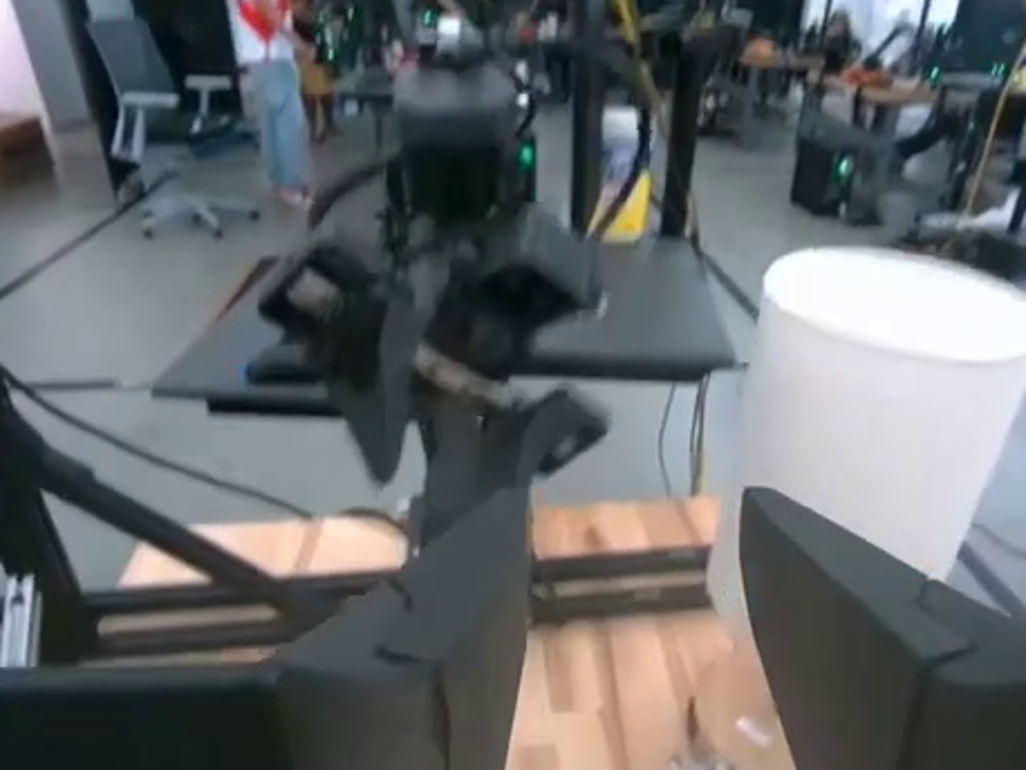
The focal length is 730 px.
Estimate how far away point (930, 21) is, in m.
4.87
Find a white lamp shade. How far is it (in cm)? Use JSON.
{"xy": [901, 343], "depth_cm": 35.7}
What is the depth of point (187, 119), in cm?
446.1
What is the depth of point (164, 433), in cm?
251.5
